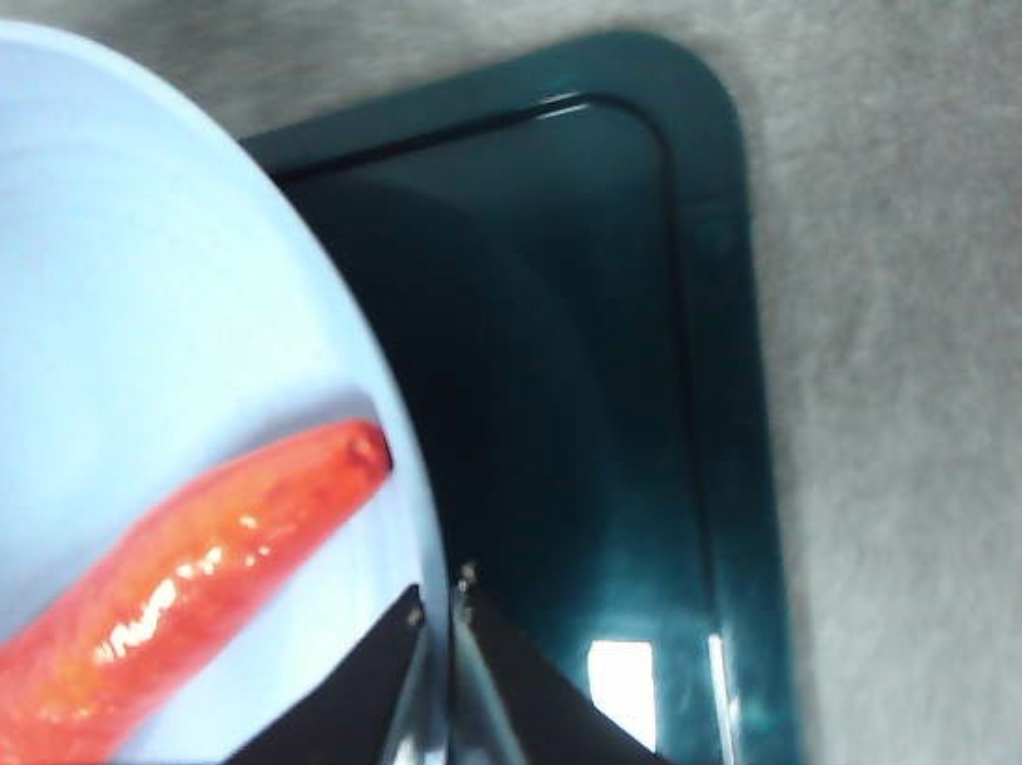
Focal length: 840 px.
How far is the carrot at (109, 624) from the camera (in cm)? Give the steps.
True size ≈ 2.9 cm
Edges: (76, 583), (166, 695)
Size in the image = √((166 − 76)² + (695 − 583)²) = 144 px
Depth = focal length × true size / size in the image = 840 × 2.9 / 144 = 16.9 cm
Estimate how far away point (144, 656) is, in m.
0.159
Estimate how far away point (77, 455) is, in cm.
18.8
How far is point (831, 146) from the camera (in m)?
0.149
